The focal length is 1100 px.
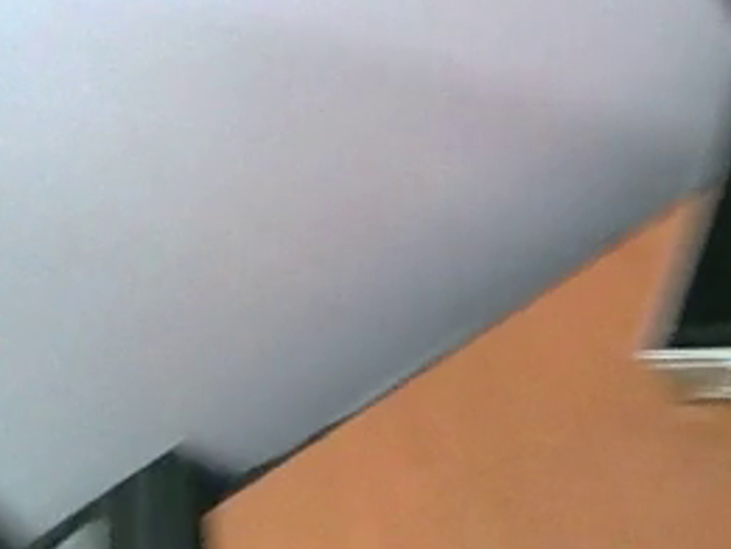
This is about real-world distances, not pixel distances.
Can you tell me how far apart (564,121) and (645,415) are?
19.1 centimetres

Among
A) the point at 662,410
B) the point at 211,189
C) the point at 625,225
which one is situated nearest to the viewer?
the point at 662,410

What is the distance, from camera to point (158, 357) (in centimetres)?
64.2

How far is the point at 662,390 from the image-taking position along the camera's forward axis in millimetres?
479

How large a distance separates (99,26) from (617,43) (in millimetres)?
261

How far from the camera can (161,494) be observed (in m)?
0.653

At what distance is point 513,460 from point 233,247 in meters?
0.202

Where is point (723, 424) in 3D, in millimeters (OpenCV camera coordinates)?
(151, 63, 446)

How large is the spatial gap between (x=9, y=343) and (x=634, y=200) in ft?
1.171

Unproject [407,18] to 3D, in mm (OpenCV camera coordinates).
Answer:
(22, -128, 553)

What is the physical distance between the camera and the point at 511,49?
22.40 inches

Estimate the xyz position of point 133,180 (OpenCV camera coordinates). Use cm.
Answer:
(-11.6, -4.8, 58.1)

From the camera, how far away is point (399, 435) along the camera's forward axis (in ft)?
1.862

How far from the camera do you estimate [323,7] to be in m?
0.544

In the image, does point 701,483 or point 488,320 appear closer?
point 701,483

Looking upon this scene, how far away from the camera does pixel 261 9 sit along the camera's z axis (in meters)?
0.541

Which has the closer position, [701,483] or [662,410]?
[701,483]

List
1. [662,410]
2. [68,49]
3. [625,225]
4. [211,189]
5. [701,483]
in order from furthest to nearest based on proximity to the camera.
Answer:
[625,225] → [211,189] → [68,49] → [662,410] → [701,483]

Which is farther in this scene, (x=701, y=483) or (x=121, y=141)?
(x=121, y=141)

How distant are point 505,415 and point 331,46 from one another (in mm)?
203

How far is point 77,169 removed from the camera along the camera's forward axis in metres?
0.573

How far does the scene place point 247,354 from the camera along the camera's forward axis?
0.650 meters

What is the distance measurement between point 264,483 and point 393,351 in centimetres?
11.4
